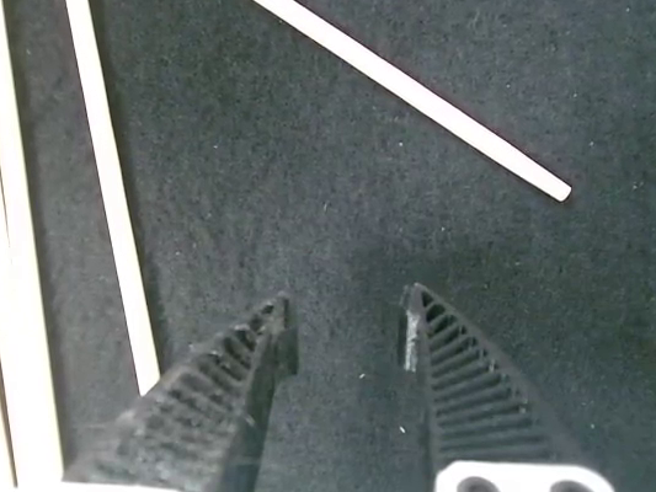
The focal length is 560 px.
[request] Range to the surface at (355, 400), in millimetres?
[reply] roughly 160 millimetres
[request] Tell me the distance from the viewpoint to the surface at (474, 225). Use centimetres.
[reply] roughly 15.8 centimetres
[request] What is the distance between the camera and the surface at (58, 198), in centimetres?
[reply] roughly 16.2 centimetres
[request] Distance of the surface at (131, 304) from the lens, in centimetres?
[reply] roughly 16.2 centimetres
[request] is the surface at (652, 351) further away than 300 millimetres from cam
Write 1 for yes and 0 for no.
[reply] 0
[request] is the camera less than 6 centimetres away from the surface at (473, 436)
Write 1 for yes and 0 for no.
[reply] 0
